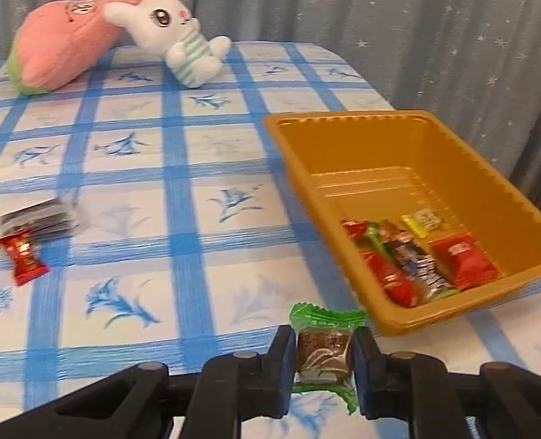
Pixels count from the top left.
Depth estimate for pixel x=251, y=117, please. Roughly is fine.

22 inches.

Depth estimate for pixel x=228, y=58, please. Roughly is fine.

29 inches.

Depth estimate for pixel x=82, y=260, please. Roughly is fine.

14 inches.

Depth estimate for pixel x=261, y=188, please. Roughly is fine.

18 inches.

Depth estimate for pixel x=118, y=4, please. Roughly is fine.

20 inches.

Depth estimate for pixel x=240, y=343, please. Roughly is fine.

12 inches.

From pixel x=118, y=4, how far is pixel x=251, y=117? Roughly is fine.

10 inches.

